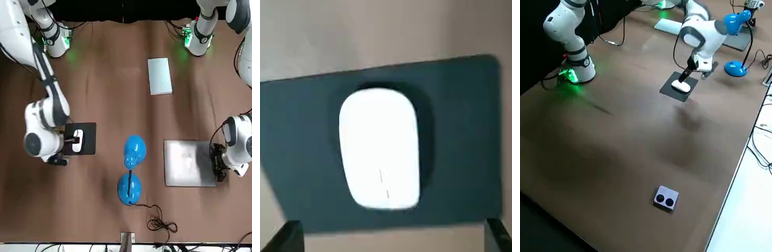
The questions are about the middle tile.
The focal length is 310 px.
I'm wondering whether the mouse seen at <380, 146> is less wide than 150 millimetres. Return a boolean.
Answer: true
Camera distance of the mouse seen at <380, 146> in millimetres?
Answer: 239
